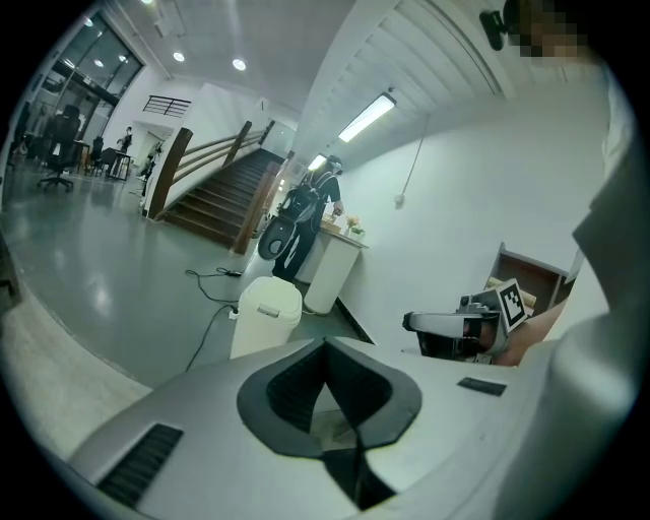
Less than 35 centimetres between the lens and the bin at 267,315? Yes or no?
No.
From where this photo was taken, how far away is the spot at 453,342, in cm? Number only.
17.6
Which sits closer to the camera, the spot at 298,276 or the spot at 255,339, in this frame?
spot at 255,339
How much is the distance from the spot at 298,276 to the bin at 267,315, in cm? Number only.
162.7
Can you tell if the spot at 327,139 is closer to the camera than the spot at 421,275? Yes or no?
No.
From where this photo was taken, how far away is the spot at 428,307, in cm? Number only.
86.8
the camera and the spot at 272,250 less than 200 centimetres apart? Yes or no?
Yes.
